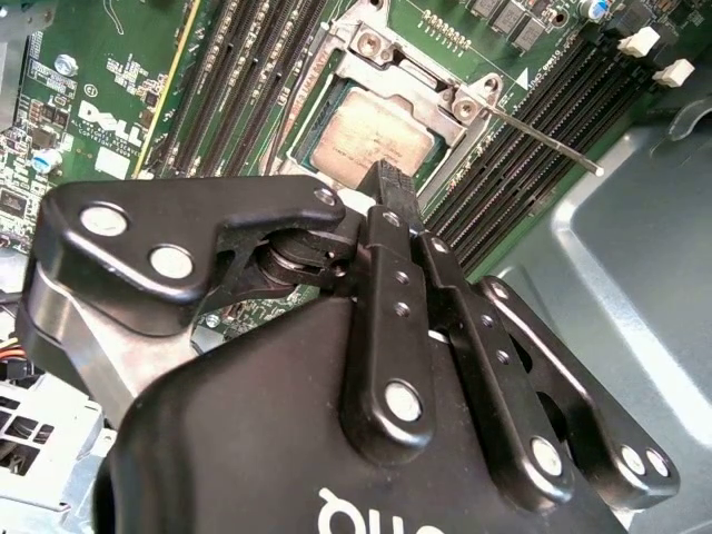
Q: Camera distance of the spot at column 516, row 305? [centimeters] Tell me briefly.
A: The depth is 12.6 centimeters.
Q: How far does the spot at column 278, row 119 lie from the point of view of this shot? [centimeters] Tell me briefly.
A: Roughly 18.8 centimeters from the viewpoint.
Q: Can you tell how far the spot at column 502, row 47 is from the camera? [centimeters] Tell me briefly.
A: Depth: 17.4 centimeters.
Q: I'd like the distance from the camera to the spot at column 96, row 124. [centimeters] Tell me briefly.
A: About 19.0 centimeters.
Q: How far back from the lens is the spot at column 61, row 71? [centimeters] Tell me briefly.
A: It's roughly 17.5 centimeters from the lens.
Q: From the camera, how far is the spot at column 609, row 56? [centimeters] Tell me briefly.
A: About 16.6 centimeters.
Q: Let me know the depth of the spot at column 552, row 92. [centimeters] Tell me briefly.
A: 18.1 centimeters.
